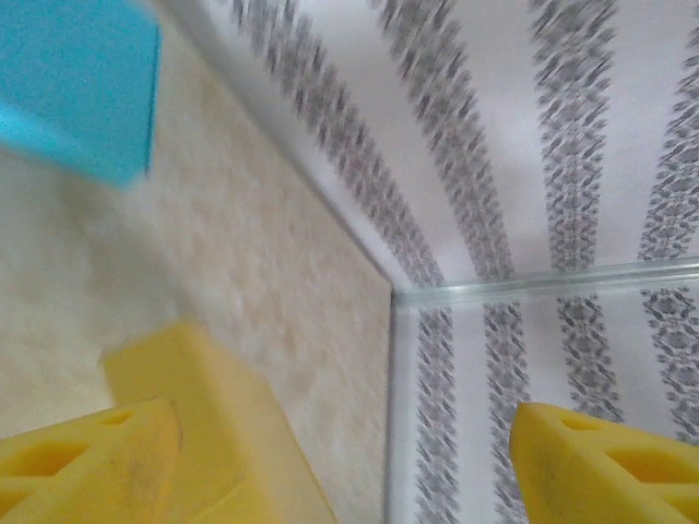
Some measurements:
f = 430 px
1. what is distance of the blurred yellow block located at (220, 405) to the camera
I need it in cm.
13.7 cm.
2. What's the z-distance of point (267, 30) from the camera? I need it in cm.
43.1 cm.
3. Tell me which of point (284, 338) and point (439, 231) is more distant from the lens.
Point (439, 231).
